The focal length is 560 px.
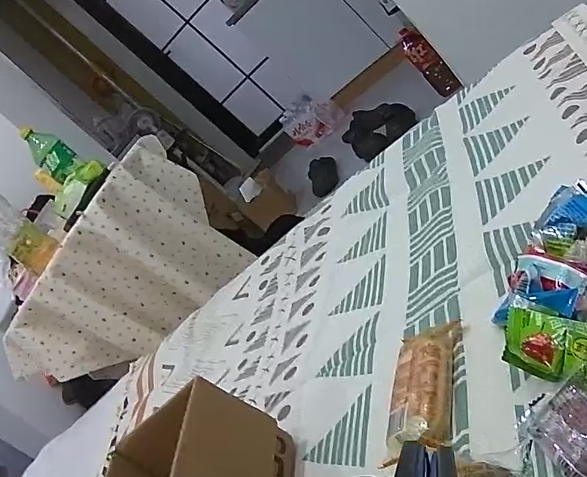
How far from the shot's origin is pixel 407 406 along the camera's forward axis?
0.311m

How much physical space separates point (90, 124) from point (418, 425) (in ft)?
10.494

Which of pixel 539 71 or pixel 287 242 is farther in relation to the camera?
pixel 287 242

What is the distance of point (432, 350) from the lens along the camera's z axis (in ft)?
1.082

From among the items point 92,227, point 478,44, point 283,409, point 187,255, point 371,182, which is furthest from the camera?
point 478,44

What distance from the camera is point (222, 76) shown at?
132.36 inches

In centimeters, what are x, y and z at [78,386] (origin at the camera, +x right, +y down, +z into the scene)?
(-65.3, 40.4, 154.7)

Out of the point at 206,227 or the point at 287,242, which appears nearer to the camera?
the point at 287,242

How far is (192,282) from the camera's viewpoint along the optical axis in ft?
3.491

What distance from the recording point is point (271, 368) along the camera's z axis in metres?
0.555

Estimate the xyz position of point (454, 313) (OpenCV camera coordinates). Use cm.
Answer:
(10.9, 5.0, 36.8)

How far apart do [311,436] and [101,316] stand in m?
0.726

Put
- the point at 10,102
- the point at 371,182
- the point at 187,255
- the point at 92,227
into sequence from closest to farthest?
the point at 371,182
the point at 92,227
the point at 187,255
the point at 10,102

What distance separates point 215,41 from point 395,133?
178.5cm

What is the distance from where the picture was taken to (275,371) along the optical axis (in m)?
0.536

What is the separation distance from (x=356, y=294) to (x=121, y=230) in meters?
0.652

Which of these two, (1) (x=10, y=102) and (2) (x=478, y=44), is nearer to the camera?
(2) (x=478, y=44)

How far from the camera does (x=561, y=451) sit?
21.0 centimetres

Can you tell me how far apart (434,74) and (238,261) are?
3.595ft

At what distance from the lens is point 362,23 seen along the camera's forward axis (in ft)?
8.516

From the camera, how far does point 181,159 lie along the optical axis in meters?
3.258

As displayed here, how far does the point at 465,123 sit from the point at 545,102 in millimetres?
109

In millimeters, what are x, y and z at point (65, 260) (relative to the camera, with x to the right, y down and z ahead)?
(-436, 27, 1008)
